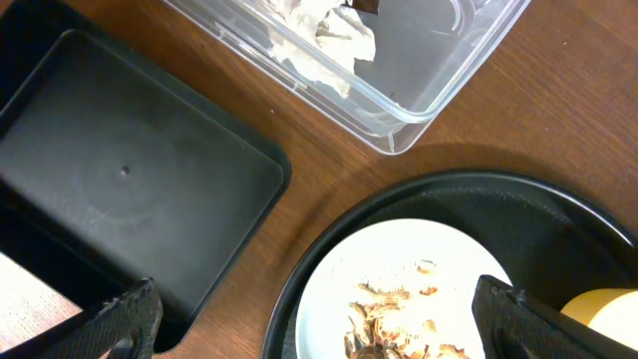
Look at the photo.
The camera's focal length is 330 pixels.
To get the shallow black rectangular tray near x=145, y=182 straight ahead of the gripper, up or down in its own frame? down
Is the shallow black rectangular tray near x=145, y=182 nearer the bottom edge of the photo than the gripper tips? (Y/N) N
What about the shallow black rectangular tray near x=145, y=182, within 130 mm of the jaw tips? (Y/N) N
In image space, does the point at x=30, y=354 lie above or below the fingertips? below
